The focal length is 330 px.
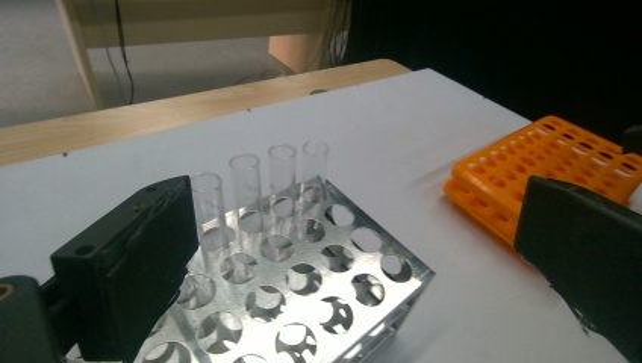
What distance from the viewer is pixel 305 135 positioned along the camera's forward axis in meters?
0.40

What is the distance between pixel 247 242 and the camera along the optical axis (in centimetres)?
17.9

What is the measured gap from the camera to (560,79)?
3.168ft

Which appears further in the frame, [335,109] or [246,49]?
[246,49]

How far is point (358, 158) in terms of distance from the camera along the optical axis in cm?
38.3

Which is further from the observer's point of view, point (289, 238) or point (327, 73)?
point (327, 73)

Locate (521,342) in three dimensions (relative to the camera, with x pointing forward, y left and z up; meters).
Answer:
(0.240, -0.148, -0.119)

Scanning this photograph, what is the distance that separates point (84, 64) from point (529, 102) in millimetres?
1680

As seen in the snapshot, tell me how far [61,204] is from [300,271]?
0.739 feet

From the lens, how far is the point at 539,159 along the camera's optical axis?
35.0 centimetres

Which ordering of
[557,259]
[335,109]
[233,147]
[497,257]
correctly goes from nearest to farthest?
1. [557,259]
2. [497,257]
3. [233,147]
4. [335,109]

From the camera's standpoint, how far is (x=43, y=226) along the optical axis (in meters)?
0.25

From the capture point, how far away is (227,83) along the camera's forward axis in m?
1.89

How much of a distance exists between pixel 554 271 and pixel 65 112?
6.285 ft

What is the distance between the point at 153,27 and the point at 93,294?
1619 millimetres

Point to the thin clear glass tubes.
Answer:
[246, 186]

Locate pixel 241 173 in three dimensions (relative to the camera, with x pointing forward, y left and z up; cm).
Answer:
(16.7, 4.0, 0.4)

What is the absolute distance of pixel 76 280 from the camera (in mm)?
55

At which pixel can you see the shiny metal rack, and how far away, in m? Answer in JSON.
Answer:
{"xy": [318, 295], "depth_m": 0.162}
